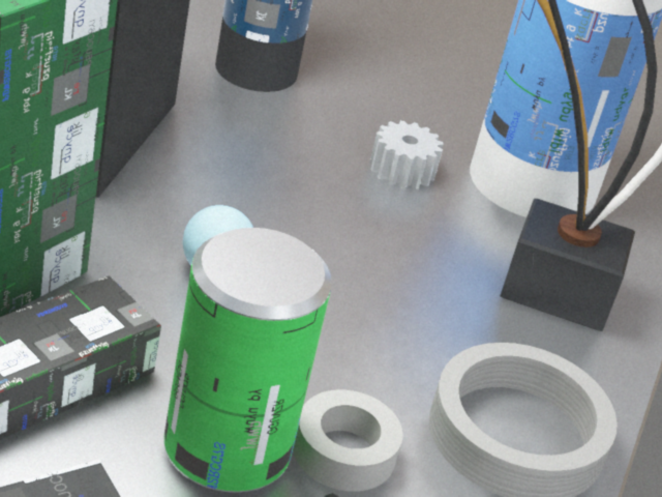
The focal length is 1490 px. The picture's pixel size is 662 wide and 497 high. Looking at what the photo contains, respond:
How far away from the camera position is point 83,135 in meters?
0.785

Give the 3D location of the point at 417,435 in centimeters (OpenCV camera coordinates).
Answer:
(4.6, 10.0, 80.0)

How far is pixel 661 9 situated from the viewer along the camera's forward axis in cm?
91.1

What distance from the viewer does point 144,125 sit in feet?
3.134

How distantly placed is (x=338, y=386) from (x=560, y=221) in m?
0.179

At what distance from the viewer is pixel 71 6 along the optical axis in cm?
72.4

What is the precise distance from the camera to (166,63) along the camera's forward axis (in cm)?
95.7

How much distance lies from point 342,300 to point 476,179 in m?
0.170

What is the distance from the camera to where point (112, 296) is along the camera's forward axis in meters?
0.789

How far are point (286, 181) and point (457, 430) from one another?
25.4cm

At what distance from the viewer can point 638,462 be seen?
79.09 inches

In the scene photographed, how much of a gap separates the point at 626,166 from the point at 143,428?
1.030 ft

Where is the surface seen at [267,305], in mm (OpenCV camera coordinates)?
(-29, 26, 670)

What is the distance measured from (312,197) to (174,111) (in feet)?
0.402

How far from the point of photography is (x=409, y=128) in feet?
3.274

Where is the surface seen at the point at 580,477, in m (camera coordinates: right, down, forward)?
(0.130, 0.119, 0.776)

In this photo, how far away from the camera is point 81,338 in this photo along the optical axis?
759mm
